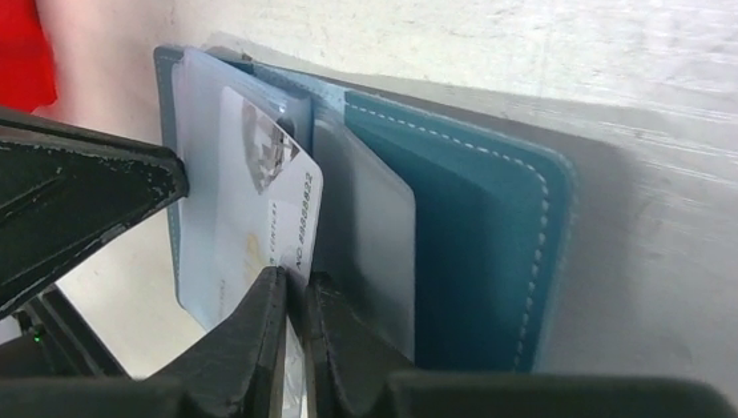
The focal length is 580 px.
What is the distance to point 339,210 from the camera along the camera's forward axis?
0.142m

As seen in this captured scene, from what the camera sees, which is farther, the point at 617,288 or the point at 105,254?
the point at 105,254

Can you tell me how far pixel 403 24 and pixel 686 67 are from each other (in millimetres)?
54

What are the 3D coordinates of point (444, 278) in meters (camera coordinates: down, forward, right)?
(0.015, 0.129, 0.016)

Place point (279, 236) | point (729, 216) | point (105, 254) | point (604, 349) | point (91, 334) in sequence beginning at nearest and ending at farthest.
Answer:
point (729, 216) < point (604, 349) < point (279, 236) < point (105, 254) < point (91, 334)

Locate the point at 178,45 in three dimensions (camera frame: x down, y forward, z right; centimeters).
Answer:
(-5.5, 18.8, -6.4)

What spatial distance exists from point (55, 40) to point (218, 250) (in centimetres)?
17.2

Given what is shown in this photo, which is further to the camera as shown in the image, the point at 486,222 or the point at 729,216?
the point at 486,222

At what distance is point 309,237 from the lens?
139 millimetres

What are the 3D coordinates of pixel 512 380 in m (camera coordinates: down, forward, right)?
(0.010, 0.035, 0.008)

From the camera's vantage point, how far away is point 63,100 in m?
0.290

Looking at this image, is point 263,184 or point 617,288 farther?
point 263,184

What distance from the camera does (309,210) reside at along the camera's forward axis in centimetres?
13.7

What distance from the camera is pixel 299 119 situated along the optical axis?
0.142 m

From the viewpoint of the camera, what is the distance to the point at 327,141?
140mm

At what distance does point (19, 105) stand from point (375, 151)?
0.779 ft

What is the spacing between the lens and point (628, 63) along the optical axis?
0.308 ft

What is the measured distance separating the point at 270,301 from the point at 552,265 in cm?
5.4

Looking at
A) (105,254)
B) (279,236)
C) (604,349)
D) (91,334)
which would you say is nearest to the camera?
(604,349)

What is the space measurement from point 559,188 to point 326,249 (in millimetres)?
65

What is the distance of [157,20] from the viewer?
7.60 inches

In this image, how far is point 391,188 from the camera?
12.6cm

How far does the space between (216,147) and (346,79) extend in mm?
52
